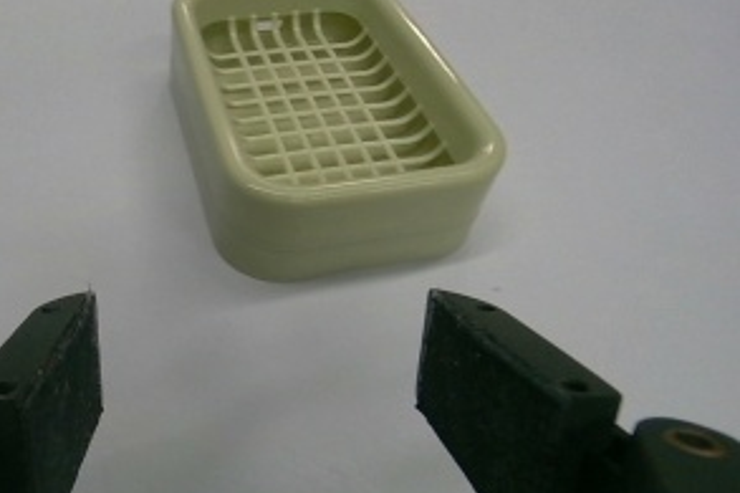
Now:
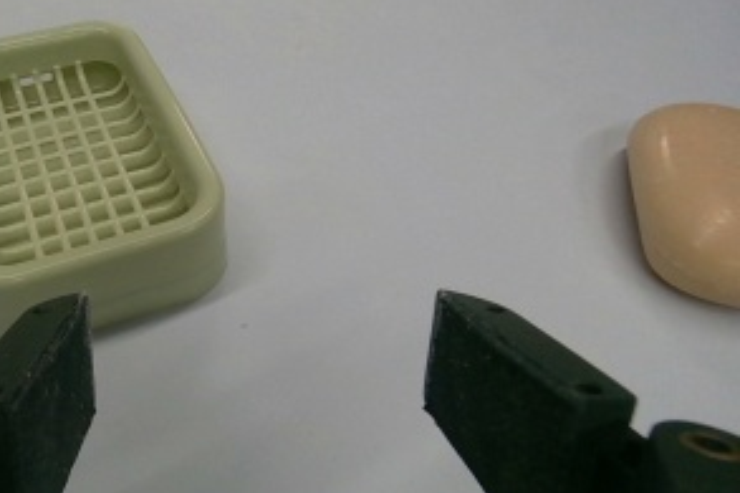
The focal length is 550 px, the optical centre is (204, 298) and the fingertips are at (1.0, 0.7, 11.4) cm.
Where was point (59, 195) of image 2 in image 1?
[309, 134]
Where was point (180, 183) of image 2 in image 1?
[441, 135]
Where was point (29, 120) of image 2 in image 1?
[268, 60]
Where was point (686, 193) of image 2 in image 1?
out of view
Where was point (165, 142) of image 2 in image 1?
[425, 93]
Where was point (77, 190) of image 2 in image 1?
[327, 131]
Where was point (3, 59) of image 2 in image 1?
out of view
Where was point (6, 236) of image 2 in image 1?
[263, 163]
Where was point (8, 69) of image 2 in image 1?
[251, 8]
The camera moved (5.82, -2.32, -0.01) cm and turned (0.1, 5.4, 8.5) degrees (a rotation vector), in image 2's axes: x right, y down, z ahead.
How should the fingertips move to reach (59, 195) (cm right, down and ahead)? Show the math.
Match in image 1: (309, 134)
Lens distortion: small
Without the rotation = (309, 134) rotated by (-0.1, -5.4, -8.5) degrees = (231, 127)
Parallax in x = 231 - 59 = 172 px
Pixels from centre = 231 - 204 = 27 px
Depth = (focal length * move right - pixels from centre * move ahead) / parallax = (550 * 5.82 - 27 * (-0.01)) / 172 = (3201 - (-0.27)) / 172 = 3201.27 / 172 = 18.6 cm
Right of the camera = (x - centre x) * depth / focal length = (59 - 204) * 18.6 / 550 = -4.9 cm
Down from the camera = (y - centre y) * depth / focal length = (195 - 298) * 18.6 / 550 = -3.5 cm
From the fingertips = (right, down, depth) - fingertips = (-4.9, -3.5, 18.6) - (1.0, 0.7, 11.4) = (-5.9, -4.2, 7.2) cm
Would the fingertips close on that exact spot? no
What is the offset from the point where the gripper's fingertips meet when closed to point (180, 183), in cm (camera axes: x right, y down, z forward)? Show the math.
Match in image 1: (441, 135)
Lens distortion: small
Without the rotation = (441, 135) rotated by (-0.1, -5.4, -8.5) degrees = (357, 113)
Parallax in x = 357 - 180 = 177 px
Pixels from centre = 357 - 204 = 153 px
Depth = (focal length * move right - pixels from centre * move ahead) / parallax = (550 * 5.82 - 153 * (-0.01)) / 177 = (3201 - (-1.53)) / 177 = 3202.53 / 177 = 18.1 cm
Right of the camera = (x - centre x) * depth / focal length = (180 - 204) * 18.1 / 550 = -0.8 cm
Down from the camera = (y - centre y) * depth / focal length = (183 - 298) * 18.1 / 550 = -3.8 cm
From the fingertips = (right, down, depth) - fingertips = (-0.8, -3.8, 18.1) - (1.0, 0.7, 11.4) = (-1.8, -4.5, 6.7) cm
Would the fingertips close on that exact spot? no
